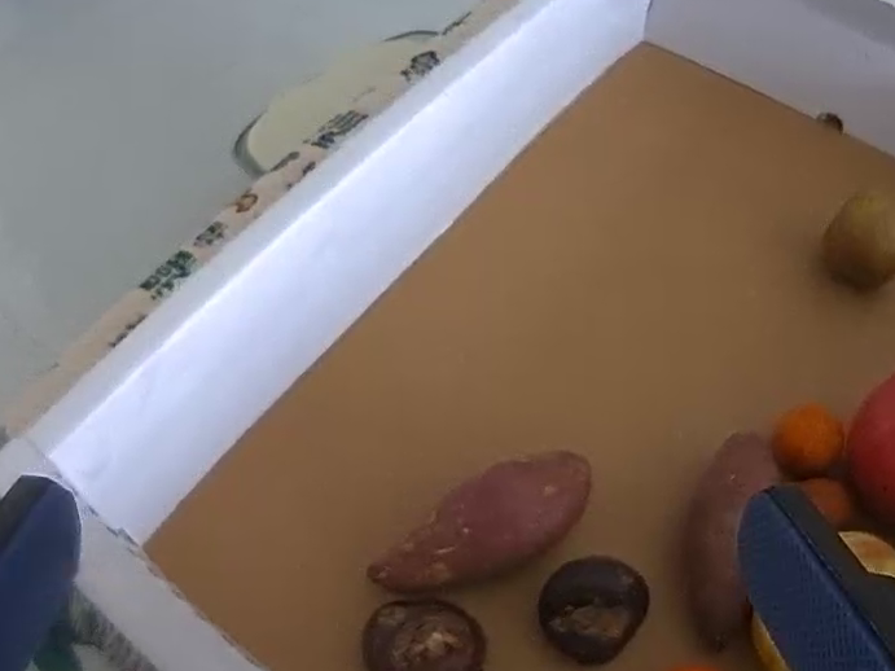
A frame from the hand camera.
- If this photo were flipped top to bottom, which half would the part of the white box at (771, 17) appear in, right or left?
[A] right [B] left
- [A]
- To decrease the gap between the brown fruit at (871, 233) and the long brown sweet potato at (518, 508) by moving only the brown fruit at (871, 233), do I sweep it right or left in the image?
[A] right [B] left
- [B]
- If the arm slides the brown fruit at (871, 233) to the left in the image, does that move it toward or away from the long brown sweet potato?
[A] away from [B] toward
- [B]
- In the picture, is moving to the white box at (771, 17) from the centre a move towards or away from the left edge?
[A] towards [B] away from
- [B]
